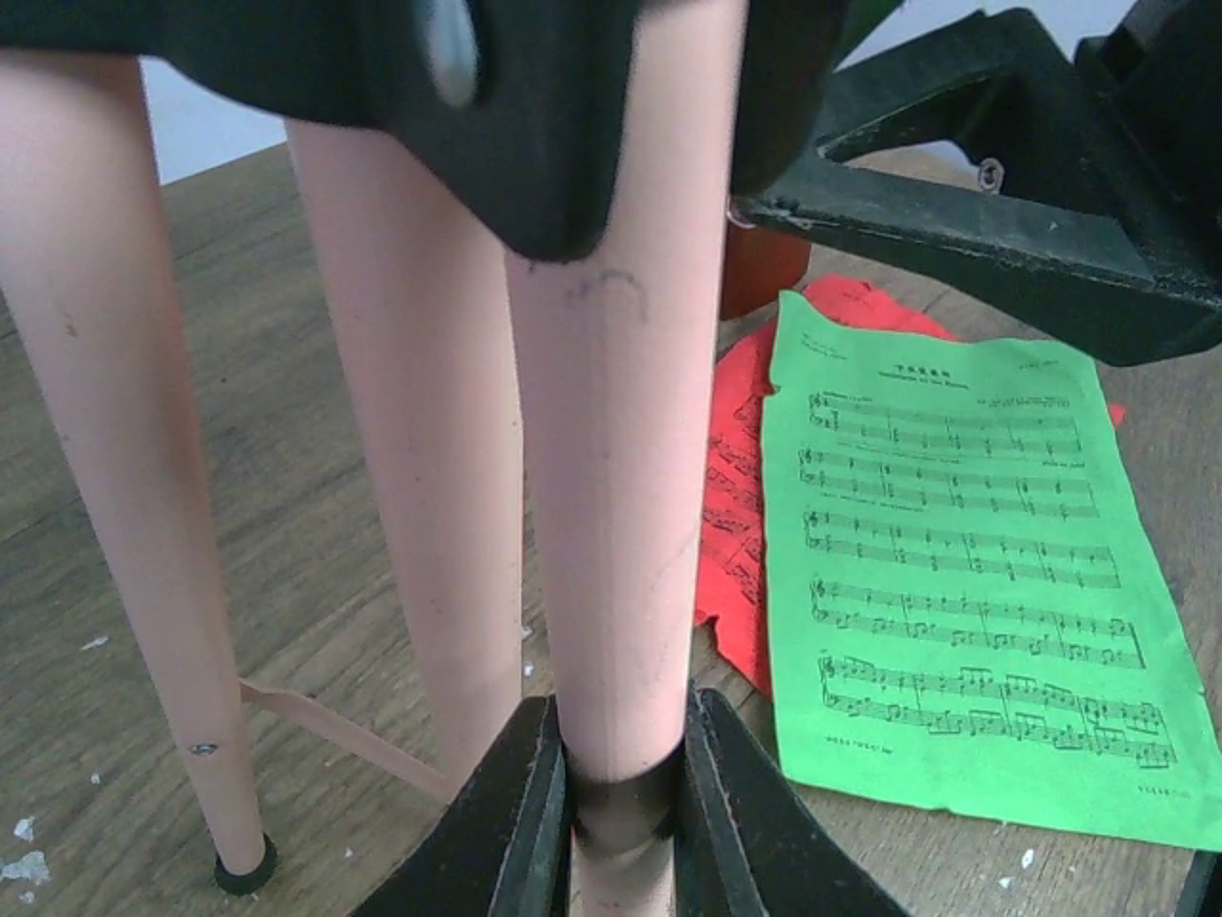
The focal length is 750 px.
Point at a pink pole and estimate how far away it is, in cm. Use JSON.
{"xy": [617, 325], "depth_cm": 5.0}
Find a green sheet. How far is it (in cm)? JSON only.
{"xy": [982, 658], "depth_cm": 35.2}
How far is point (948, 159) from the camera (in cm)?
66.2
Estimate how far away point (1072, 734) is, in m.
0.334
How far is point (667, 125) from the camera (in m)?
0.044
